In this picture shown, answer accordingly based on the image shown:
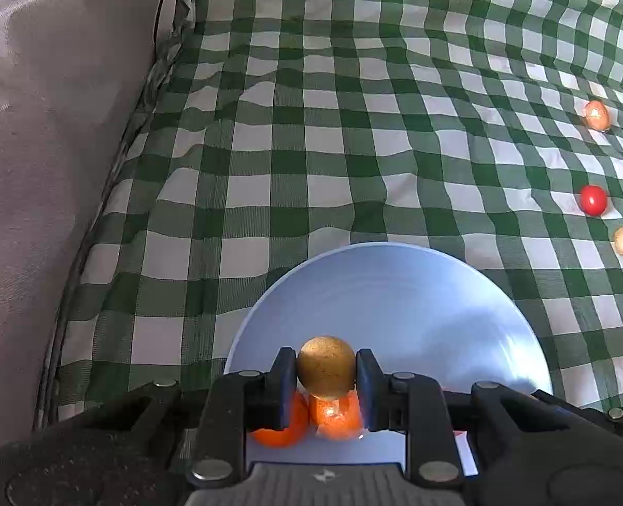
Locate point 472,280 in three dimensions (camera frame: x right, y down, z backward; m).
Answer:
(0.105, 0.018, -0.236)

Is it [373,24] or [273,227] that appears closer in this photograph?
[273,227]

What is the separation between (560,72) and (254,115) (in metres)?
0.443

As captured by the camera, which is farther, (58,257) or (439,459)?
(58,257)

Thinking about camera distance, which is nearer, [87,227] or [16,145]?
[16,145]

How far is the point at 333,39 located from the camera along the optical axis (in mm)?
408

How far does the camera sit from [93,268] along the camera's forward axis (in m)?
0.234

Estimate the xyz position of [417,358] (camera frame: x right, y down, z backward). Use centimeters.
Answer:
(6.5, 6.5, -22.5)

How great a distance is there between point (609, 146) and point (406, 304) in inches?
14.98

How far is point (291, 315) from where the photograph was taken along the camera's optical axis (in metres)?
0.221

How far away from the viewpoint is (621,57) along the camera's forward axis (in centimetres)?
40.6

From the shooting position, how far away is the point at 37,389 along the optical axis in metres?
0.175

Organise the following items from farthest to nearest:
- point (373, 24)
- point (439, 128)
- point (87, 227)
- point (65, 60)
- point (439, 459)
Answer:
point (373, 24) → point (439, 128) → point (87, 227) → point (65, 60) → point (439, 459)

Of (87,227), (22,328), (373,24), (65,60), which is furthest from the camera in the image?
(373,24)

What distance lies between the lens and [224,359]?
0.705 feet

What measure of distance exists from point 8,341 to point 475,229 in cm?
32.0

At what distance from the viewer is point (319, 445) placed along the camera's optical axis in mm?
191

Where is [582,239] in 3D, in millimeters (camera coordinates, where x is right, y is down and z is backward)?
(250, -14, -294)

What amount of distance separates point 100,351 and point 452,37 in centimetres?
50.8

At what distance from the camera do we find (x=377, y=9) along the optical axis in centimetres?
40.7

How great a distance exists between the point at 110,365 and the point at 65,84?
0.178 meters

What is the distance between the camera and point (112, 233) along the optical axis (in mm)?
250

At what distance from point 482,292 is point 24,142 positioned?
293 millimetres
